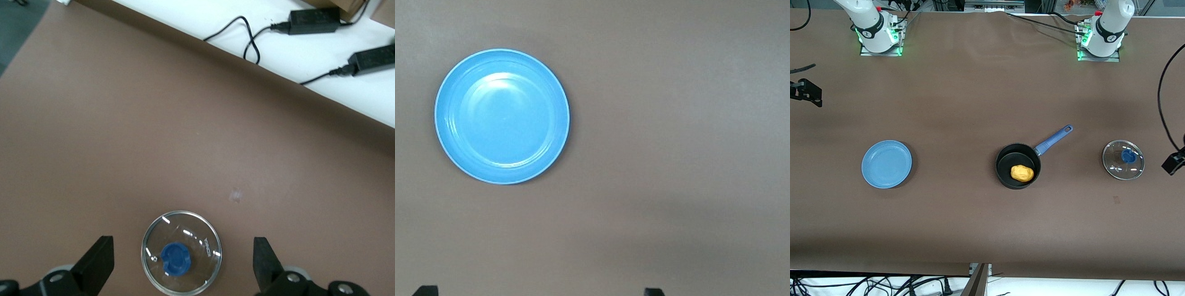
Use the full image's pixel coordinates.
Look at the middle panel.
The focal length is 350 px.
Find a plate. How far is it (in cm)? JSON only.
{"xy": [503, 117], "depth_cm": 53.1}
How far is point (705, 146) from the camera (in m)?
0.552
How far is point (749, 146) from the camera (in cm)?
55.3
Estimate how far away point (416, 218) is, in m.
0.557
